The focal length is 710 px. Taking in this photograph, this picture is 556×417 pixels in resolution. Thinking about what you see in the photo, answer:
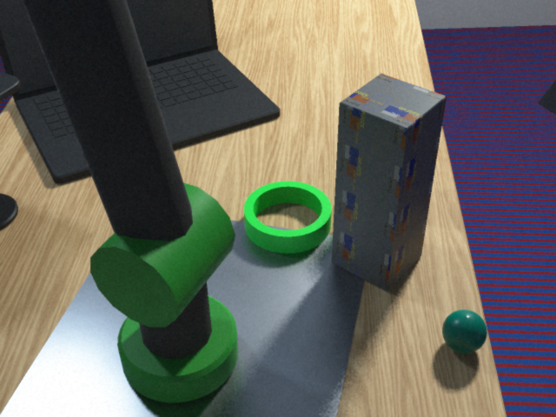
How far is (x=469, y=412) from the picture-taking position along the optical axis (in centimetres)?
60.5

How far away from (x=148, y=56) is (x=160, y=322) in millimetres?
600

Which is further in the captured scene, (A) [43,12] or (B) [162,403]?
(B) [162,403]

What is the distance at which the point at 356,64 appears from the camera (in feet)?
3.56

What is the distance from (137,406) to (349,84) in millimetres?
595

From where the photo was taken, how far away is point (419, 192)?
67.2 centimetres

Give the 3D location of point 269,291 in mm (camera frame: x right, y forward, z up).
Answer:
(-8, 717, -84)

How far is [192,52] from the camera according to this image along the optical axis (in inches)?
42.74

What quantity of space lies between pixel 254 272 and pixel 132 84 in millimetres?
316

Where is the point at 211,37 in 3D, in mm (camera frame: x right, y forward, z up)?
(-102, 1089, 262)

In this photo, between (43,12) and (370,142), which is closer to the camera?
(43,12)

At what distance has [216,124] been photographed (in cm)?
93.7

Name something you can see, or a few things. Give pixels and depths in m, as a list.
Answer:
- ball [464,331]: 0.629 m

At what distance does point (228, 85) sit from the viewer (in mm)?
1014

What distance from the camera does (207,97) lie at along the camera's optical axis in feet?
3.25

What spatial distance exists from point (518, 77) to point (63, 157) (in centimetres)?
246.3

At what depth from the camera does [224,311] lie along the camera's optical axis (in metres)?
0.65
